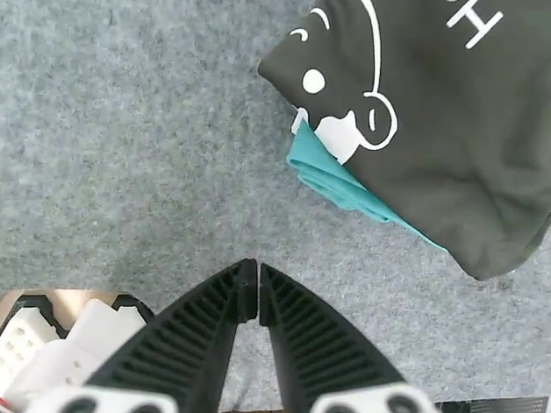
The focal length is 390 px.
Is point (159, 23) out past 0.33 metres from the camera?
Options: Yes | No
No

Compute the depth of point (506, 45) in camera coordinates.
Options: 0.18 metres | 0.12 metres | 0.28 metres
0.18 metres

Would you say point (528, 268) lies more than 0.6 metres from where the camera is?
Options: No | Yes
No

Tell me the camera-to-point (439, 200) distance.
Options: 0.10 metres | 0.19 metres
0.19 metres

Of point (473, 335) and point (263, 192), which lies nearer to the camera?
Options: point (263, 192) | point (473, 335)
point (263, 192)

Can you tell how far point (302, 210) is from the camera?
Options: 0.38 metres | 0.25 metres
0.25 metres

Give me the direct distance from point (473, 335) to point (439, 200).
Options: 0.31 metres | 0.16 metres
0.16 metres

